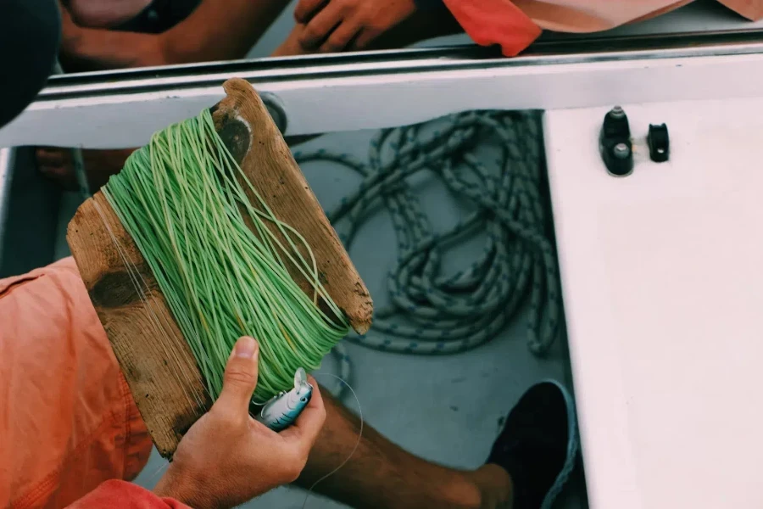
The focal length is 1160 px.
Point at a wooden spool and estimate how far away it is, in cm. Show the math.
Position in the image: (148, 307)
Opposite edges: (123, 371), (291, 154)
Span in the image = sqrt((291 - 123)**2 + (371 - 154)**2) = 274 px
Actual span ~ 23.3 cm
Distance from the camera = focal length * actual span / span in the image = 1160 * 23.3 / 274 = 98.6 cm
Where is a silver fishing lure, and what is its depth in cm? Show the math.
Position in the image: (286, 404)
Opposite edges: (266, 425), (308, 382)
Span in the image = sqrt((308 - 266)**2 + (425 - 382)**2) = 60 px
Actual span ~ 5.1 cm
Distance from the camera = focal length * actual span / span in the image = 1160 * 5.1 / 60 = 98.6 cm
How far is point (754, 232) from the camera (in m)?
1.108
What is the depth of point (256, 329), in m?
0.954
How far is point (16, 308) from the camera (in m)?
1.088
